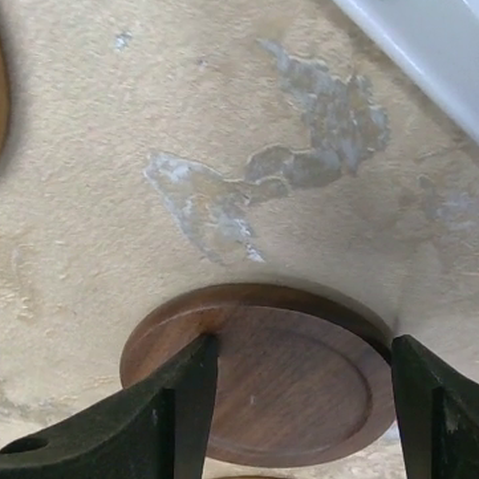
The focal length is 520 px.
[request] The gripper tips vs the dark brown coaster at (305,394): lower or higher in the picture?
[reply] The gripper tips are higher in the picture.
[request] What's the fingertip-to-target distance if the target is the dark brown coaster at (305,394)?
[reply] The Euclidean distance from the gripper fingertips to the dark brown coaster at (305,394) is 0.9 inches.
